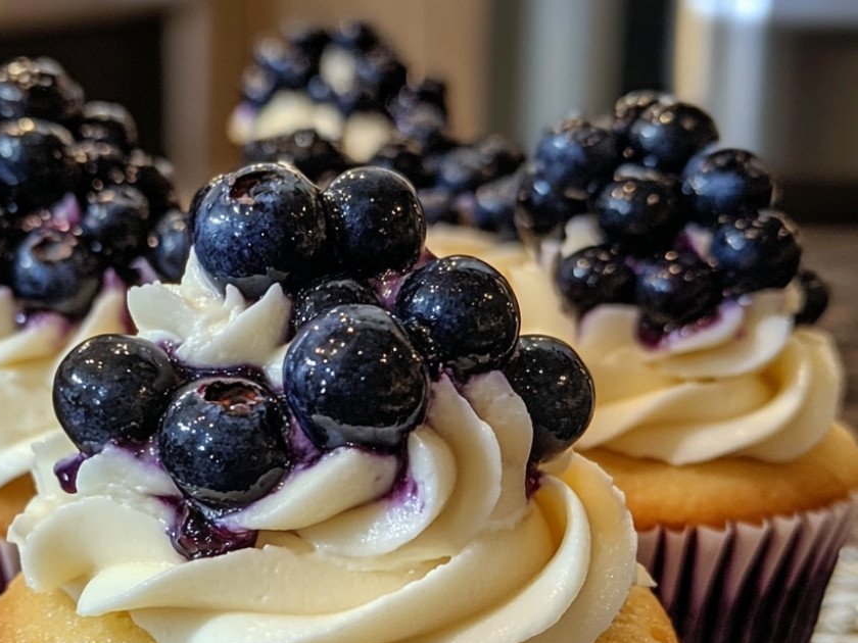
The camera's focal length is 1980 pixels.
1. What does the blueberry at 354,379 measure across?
Approximately 0.014 metres
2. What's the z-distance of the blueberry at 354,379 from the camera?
Approximately 0.179 metres
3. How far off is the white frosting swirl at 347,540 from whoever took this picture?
Approximately 0.192 metres
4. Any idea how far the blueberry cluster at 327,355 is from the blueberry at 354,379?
Approximately 0.004 metres
